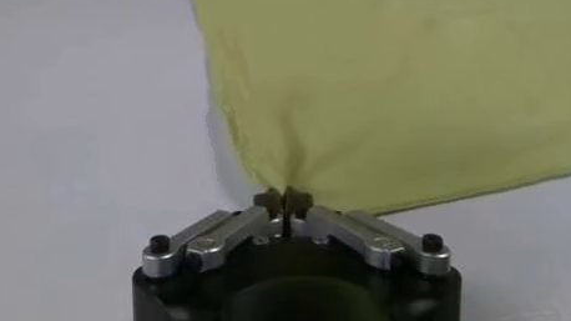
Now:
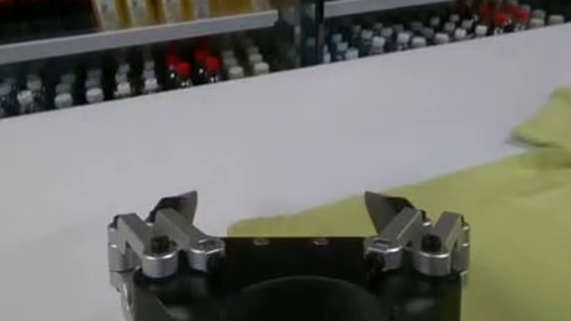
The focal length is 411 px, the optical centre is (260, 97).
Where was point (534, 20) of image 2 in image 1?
out of view
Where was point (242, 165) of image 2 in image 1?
[190, 15]
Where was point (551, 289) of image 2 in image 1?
[393, 82]
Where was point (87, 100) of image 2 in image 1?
hidden
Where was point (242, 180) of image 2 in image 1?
[187, 23]
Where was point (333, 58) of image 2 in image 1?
out of view
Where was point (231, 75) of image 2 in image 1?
out of view
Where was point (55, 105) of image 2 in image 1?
hidden
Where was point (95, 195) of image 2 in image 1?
[70, 30]
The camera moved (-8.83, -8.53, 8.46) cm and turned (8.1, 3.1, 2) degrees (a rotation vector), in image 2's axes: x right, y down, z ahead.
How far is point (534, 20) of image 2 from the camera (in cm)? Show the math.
In image 1: out of view, so can't triangulate
Estimated depth: about 130.0 cm
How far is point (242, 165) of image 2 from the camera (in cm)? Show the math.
In image 1: (190, 15)
Lens distortion: small
Corrected for the turn = (190, 15) rotated by (-8.1, -3.1, -2) degrees = (166, 76)
Disparity in y = 76 - 165 = -89 px
Pixels from centre = 76 - 97 = -21 px
Depth = (focal length * move down - pixels from centre * move ahead) / disparity = (411 * (-8.53) - (-21) * 8.46) / (-89) = (-3505.83 - (-177.66)) / (-89) = -3328.17 / (-89) = 37.4 cm
